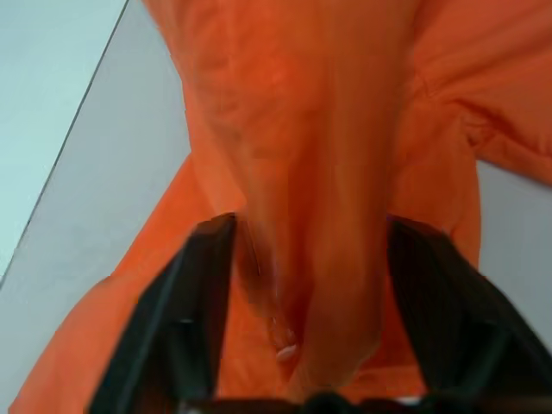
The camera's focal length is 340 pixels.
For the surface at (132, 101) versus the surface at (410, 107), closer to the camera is the surface at (410, 107).
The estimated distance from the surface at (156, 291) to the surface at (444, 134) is 15.5 centimeters.
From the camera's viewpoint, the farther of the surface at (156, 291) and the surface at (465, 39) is the surface at (465, 39).
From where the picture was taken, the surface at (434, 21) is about 16.6 centimeters away.
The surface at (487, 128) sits 16.9 centimeters from the camera.
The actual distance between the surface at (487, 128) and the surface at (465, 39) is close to 4.5 centimeters.
